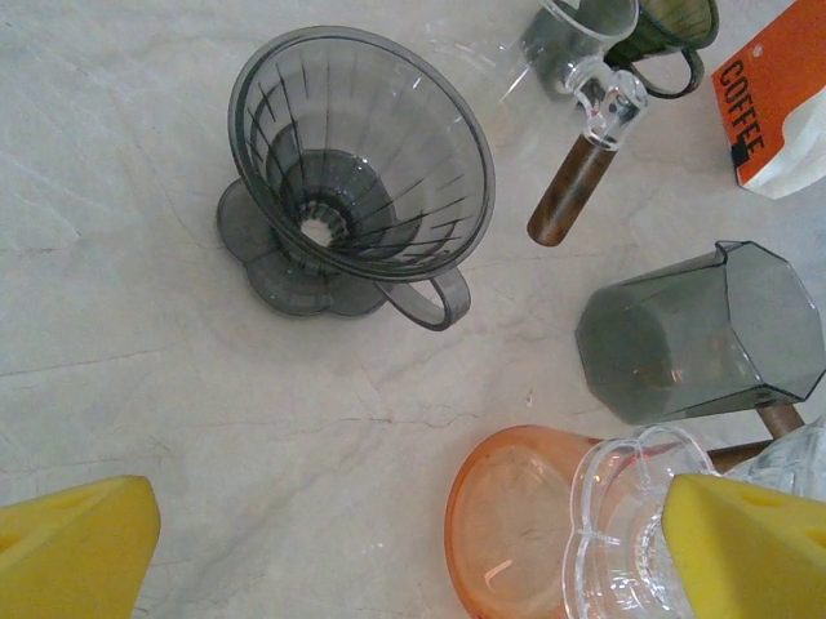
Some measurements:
Tell me how to nudge the arm so it's aiming right at the grey dripper at pixel 355,167. Give it in inches. Answer in a sentence.
=> Aiming the tool tip at the grey dripper at pixel 355,167 without moving forward requires 0.9 in left and 1.1 in up.
What is the distance between the camera and the grey dripper at pixel 355,167 in inches? Answer in a sentence.
=> The grey dripper at pixel 355,167 appears at a camera distance of 9.5 in.
